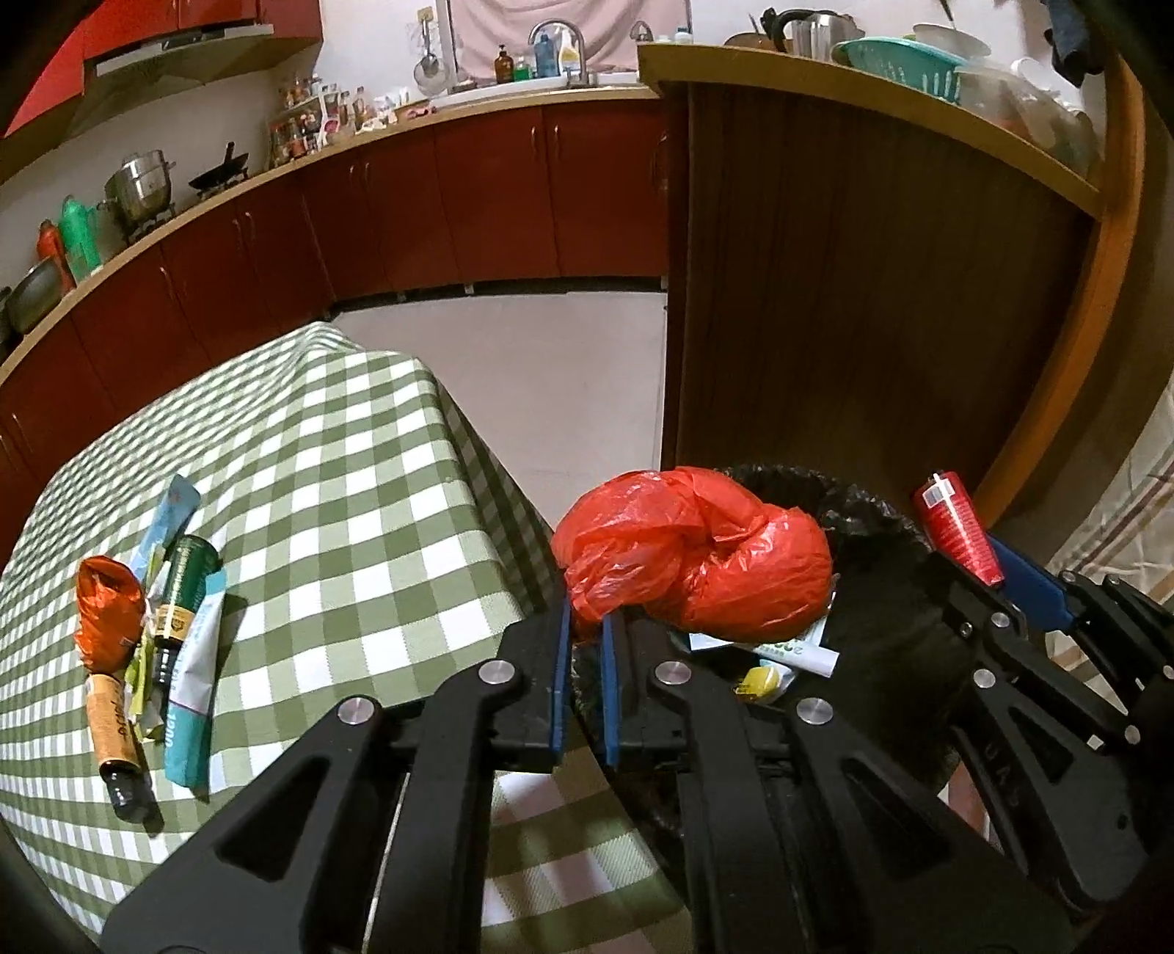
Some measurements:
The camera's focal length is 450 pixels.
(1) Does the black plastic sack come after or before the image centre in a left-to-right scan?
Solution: After.
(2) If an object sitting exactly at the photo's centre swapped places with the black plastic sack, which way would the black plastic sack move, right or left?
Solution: Left.
